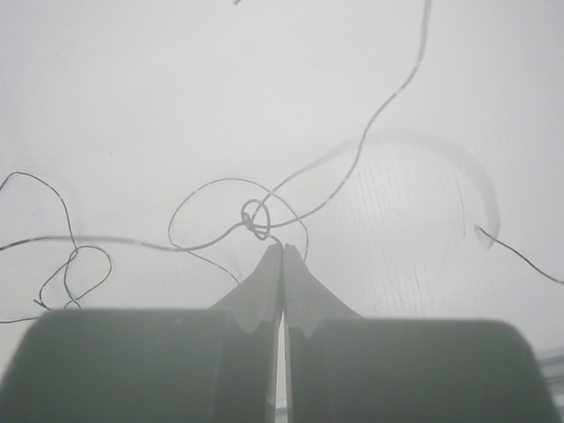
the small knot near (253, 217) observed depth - 32.3 cm.
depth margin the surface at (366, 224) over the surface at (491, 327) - 28.6 cm.
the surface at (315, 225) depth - 32.1 cm.
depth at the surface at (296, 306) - 8.1 cm.
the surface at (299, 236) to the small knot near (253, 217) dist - 4.6 cm.
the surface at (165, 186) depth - 33.0 cm.
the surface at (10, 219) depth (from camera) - 34.2 cm.
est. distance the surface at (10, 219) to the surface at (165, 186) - 16.6 cm.
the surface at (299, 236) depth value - 32.1 cm.
